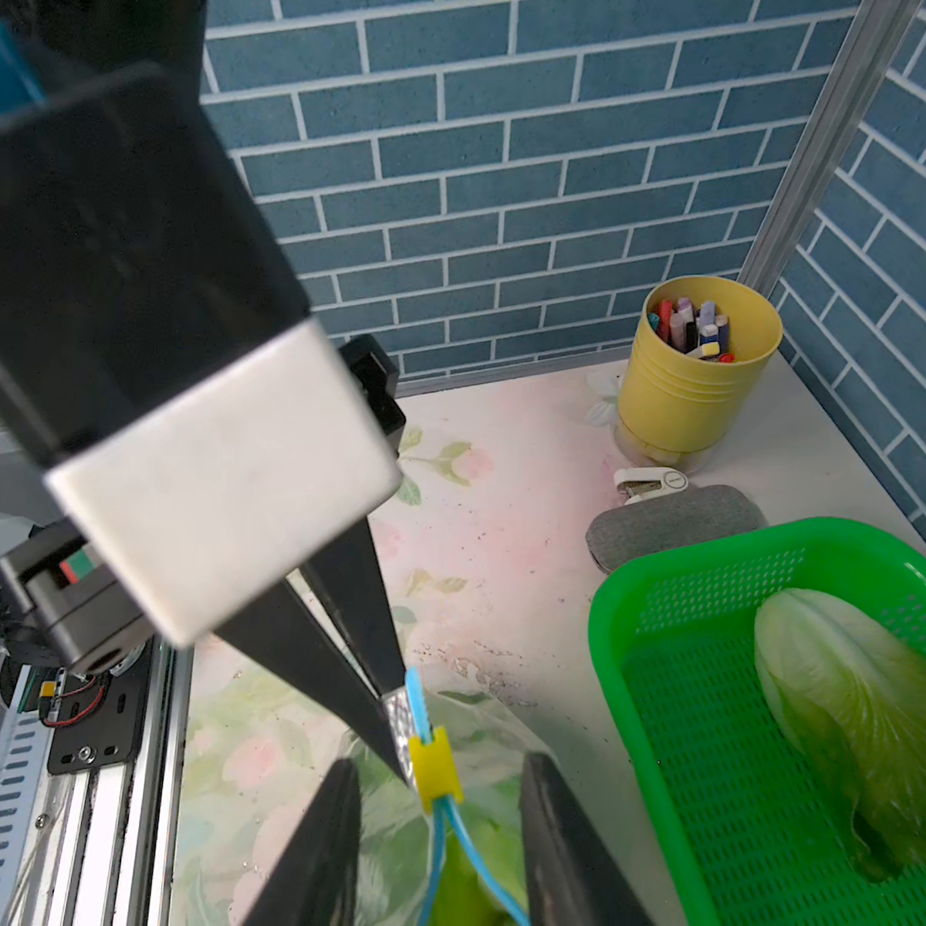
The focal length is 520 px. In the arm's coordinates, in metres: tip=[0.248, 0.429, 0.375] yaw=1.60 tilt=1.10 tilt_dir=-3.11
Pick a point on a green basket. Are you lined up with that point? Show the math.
Green basket: at (745, 834)
Spot straight below the gripper: (430, 793)
Error right in the picture ≈ 0.229 m
Error up in the picture ≈ 0.019 m (measured in the arm's xy plane; from this camera angle, the point appears below the landing spot)
Picture right, in the arm's axes = (cos(yaw), sin(yaw)) = (cos(1.60), sin(1.60)) = (-0.029, 1.000)
Picture up, in the arm's axes = (-sin(yaw), cos(yaw)) = (-1.000, -0.029)
Move = error right · picture right + error up · picture up = 0.229 · (-0.029, 1.000) + 0.019 · (-1.000, -0.029) = (-0.026, 0.228) m
Target = tip + move = (0.248, 0.429) + (-0.026, 0.228) = (0.222, 0.657) m
Length of the move = √((-0.026)² + 0.228²) = 0.229 m
Lined up (within 0.02 m)? 0.229 ≥ 0.02, so no
